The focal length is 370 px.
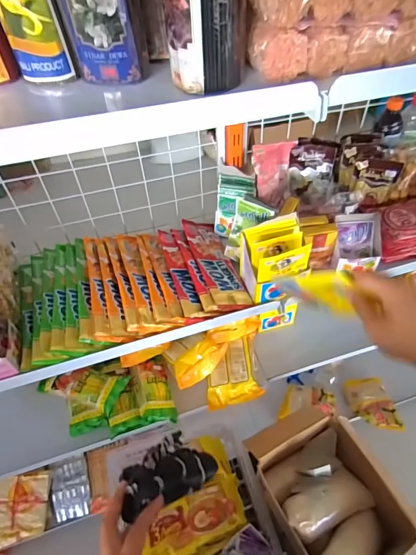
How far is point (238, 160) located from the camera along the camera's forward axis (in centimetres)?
77.1

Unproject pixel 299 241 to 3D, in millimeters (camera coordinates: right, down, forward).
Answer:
(165, -66, 658)

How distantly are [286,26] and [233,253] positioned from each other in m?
0.436

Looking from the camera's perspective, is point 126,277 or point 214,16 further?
point 126,277

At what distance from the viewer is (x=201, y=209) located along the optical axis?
34.02 inches

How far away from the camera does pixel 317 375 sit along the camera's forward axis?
4.582 feet

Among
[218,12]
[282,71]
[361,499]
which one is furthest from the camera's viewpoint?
[361,499]

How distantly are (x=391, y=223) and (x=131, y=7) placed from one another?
0.595 metres

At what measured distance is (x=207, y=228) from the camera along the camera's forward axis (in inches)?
33.04

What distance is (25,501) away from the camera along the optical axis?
113.7 cm

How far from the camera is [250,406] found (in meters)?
1.301

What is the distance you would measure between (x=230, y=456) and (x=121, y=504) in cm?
59.5

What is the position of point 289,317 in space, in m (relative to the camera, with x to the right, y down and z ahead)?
(0.236, 0.114, 1.045)

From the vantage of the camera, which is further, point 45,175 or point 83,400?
point 83,400

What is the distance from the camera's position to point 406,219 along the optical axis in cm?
73.6

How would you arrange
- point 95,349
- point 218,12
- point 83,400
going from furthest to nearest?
point 83,400 → point 95,349 → point 218,12

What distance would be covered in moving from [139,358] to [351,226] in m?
0.580

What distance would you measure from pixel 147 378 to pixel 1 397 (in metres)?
0.403

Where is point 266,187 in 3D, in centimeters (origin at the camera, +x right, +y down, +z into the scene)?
(12.4, -18.9, 77.1)

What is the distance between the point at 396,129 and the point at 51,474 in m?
1.354

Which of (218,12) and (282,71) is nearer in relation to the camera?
(218,12)

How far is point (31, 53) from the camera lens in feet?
1.359

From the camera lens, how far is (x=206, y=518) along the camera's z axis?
823 mm
